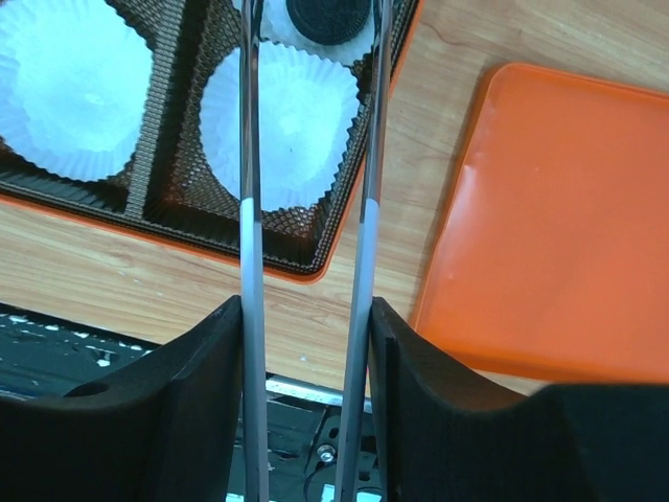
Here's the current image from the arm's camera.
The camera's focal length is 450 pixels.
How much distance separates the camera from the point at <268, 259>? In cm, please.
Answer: Roughly 25.1 cm
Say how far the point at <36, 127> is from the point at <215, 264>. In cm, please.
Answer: Roughly 12.9 cm
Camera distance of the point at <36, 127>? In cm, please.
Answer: Roughly 24.8 cm
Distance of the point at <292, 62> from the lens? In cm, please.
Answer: Roughly 23.9 cm
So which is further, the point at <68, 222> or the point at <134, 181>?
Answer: The point at <68, 222>
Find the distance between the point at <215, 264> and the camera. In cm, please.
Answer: Roughly 29.9 cm
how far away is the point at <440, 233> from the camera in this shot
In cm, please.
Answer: Roughly 30.0 cm
